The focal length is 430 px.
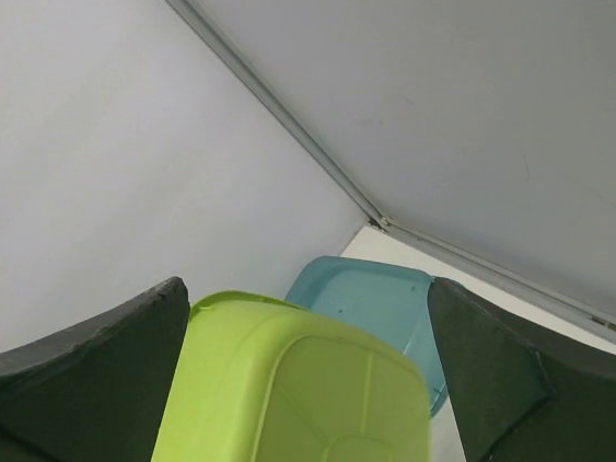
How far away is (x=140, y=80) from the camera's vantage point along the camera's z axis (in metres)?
0.676

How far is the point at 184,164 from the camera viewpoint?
0.740m

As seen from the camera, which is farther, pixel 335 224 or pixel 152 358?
pixel 335 224

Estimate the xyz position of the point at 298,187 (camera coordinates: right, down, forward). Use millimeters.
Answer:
(-19, -86, 851)

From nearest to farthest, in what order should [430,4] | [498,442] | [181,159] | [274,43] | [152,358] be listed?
[498,442] → [152,358] → [430,4] → [274,43] → [181,159]

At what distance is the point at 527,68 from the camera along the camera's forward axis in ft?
0.987

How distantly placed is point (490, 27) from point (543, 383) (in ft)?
0.950

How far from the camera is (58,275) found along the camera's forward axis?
2.291 feet

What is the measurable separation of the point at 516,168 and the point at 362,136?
26.3 cm

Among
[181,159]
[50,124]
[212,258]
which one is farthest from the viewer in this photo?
[212,258]

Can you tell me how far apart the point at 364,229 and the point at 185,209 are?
1.235ft

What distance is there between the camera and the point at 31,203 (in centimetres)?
65.4

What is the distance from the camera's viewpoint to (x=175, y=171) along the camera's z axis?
2.416ft

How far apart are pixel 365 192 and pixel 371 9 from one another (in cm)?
51.3

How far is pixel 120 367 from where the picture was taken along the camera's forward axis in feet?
0.321

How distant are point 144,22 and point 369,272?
1.743 ft

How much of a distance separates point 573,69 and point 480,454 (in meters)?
0.268

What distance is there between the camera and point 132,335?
0.104 metres

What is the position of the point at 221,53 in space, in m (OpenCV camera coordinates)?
(-0.144, -0.295, 0.711)

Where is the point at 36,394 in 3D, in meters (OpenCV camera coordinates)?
(-0.044, 0.027, 0.069)

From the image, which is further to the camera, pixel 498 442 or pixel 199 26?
pixel 199 26

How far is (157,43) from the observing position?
0.673 m

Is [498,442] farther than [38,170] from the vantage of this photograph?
No
